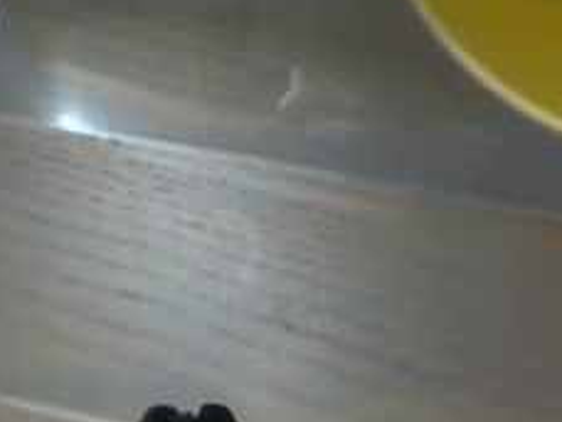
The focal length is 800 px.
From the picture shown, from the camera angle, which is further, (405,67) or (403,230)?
(403,230)

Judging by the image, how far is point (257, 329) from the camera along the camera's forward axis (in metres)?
0.218

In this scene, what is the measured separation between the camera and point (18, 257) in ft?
0.701

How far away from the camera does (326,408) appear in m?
0.228

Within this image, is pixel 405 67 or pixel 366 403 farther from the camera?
pixel 366 403

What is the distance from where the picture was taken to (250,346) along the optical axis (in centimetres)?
22.1

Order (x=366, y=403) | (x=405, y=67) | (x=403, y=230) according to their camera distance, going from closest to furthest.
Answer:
(x=405, y=67), (x=403, y=230), (x=366, y=403)

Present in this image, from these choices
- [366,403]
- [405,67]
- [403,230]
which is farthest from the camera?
[366,403]

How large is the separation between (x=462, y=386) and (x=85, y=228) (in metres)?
0.108

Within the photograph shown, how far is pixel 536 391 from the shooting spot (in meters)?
0.220

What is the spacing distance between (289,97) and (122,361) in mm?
94

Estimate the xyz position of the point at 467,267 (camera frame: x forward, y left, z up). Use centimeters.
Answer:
(20.3, -4.4, -1.4)

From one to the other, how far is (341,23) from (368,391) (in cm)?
10.2

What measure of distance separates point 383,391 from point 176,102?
9.7cm

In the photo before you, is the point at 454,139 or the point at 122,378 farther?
the point at 122,378

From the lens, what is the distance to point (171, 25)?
17.9 centimetres

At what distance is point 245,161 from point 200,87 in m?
0.021

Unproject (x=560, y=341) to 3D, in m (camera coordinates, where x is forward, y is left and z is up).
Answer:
(0.211, -0.069, -0.032)

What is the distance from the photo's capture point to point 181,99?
0.188 m

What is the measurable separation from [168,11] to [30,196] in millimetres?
64

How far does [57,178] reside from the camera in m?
0.201

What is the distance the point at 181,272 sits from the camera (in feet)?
0.693

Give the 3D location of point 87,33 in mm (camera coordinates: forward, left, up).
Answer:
(182, 45, 42)
